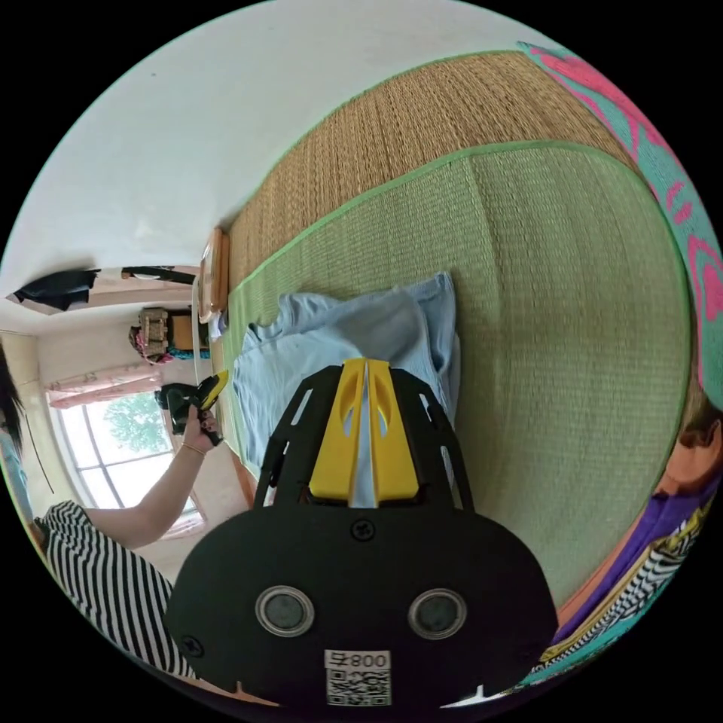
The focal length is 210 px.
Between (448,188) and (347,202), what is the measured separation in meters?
0.166

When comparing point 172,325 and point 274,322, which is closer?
point 274,322

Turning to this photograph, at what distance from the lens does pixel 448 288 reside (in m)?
0.202

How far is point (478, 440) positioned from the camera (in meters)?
0.205

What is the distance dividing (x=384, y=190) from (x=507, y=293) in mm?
218

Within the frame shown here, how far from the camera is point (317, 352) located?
356 mm

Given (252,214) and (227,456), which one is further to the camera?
(227,456)

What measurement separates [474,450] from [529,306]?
162 mm

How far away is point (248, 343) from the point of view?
591mm

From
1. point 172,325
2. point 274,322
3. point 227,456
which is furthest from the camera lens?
point 227,456

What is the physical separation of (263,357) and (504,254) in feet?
1.767

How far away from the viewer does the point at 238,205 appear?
1.881ft

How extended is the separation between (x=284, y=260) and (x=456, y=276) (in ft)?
1.238

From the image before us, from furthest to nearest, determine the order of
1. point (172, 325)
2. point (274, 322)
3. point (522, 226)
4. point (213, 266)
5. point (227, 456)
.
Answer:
1. point (227, 456)
2. point (172, 325)
3. point (213, 266)
4. point (274, 322)
5. point (522, 226)

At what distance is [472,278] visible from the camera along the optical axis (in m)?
0.188

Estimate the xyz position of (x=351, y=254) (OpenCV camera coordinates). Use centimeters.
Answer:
(-1.3, -17.2, 29.5)

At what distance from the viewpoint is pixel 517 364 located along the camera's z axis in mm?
172

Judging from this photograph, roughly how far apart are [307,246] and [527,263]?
0.359 meters

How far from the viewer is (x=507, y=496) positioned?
18.3 cm

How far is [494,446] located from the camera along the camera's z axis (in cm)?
19.3

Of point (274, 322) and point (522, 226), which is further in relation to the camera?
point (274, 322)

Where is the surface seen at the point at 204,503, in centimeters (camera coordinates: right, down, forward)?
(-268.6, 233.6, 260.4)

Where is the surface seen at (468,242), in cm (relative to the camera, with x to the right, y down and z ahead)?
(11.4, -13.1, 18.1)
